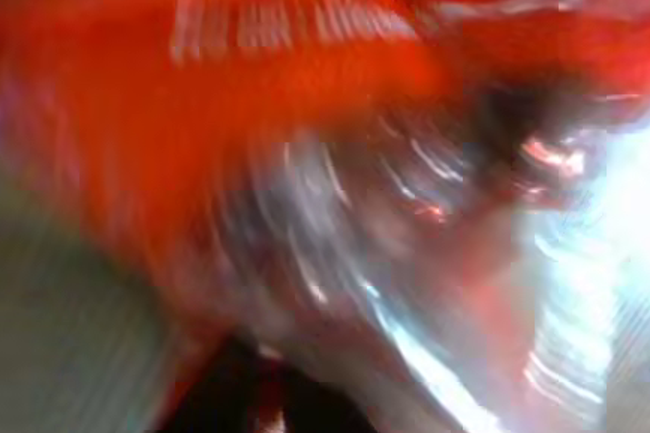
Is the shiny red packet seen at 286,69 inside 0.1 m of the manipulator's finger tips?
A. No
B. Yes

B

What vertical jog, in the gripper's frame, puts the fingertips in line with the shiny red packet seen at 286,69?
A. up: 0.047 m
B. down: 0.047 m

A

